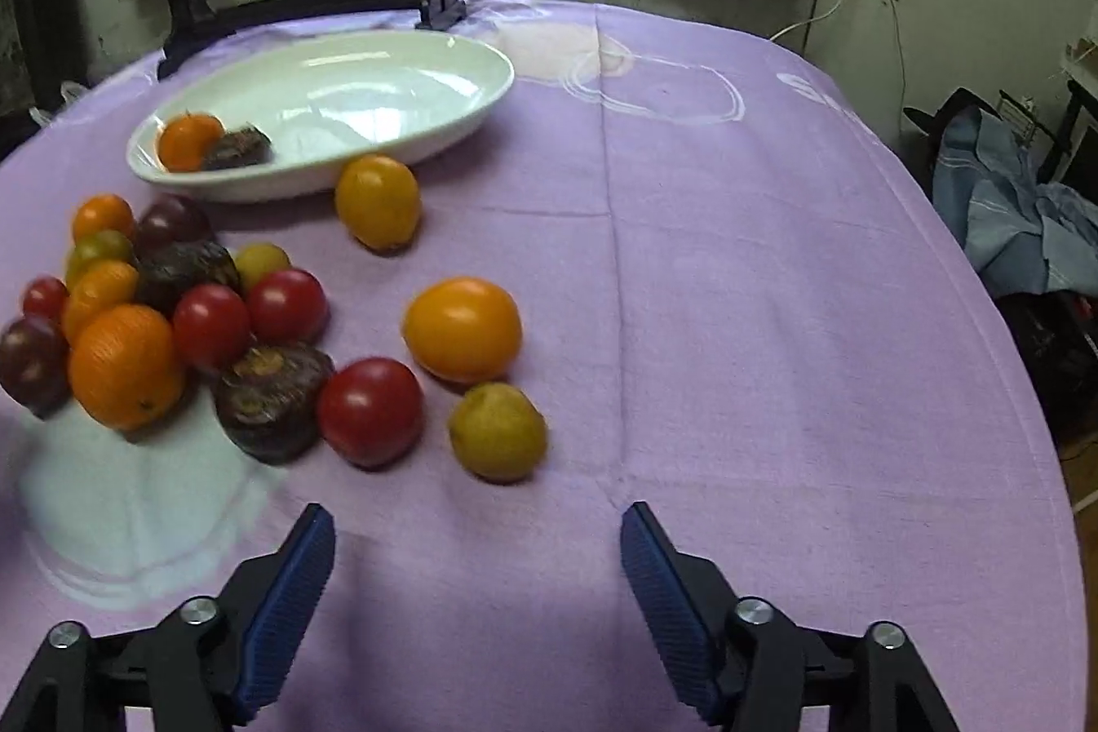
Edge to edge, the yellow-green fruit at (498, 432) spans 2.8 centimeters.
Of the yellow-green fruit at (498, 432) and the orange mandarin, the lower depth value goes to the yellow-green fruit.
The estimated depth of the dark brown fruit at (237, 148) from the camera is 22.9 centimeters.
